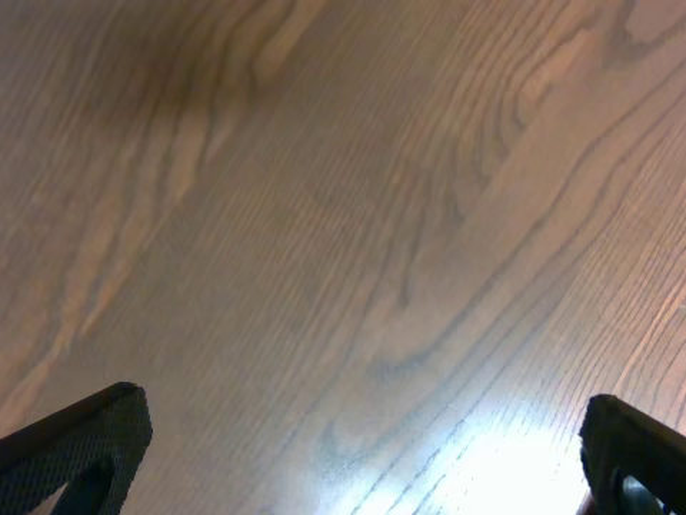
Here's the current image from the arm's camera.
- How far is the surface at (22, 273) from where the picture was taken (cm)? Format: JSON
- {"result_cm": 33.5}
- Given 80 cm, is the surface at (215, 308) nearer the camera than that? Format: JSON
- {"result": true}
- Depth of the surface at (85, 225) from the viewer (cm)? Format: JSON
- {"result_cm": 33.8}
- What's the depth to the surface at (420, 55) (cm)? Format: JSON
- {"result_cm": 35.1}
